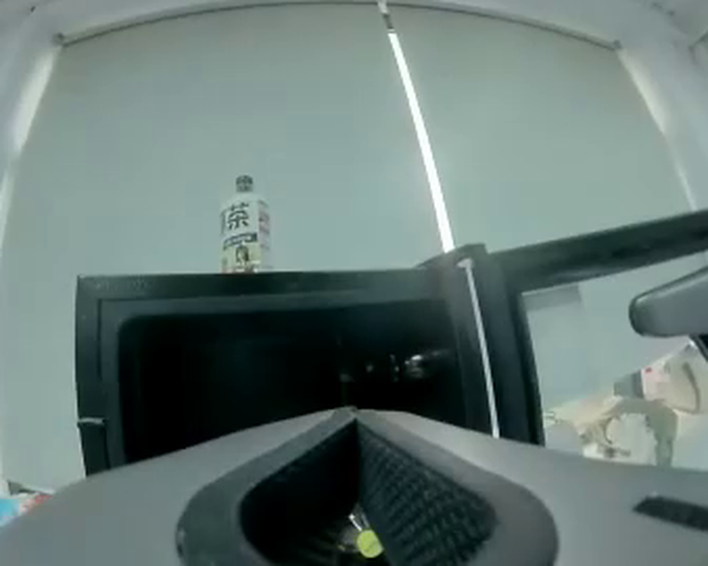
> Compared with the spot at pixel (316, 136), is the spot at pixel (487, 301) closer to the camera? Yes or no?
Yes
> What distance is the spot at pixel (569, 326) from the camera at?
Approximately 313 mm
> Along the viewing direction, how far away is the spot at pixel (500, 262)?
Approximately 306 mm
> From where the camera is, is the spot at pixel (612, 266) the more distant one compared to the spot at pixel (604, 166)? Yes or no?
No
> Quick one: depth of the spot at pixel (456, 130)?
Approximately 1304 mm
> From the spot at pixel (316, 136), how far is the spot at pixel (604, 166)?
Approximately 1561 mm
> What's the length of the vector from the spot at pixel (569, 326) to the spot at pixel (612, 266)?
Approximately 81 mm
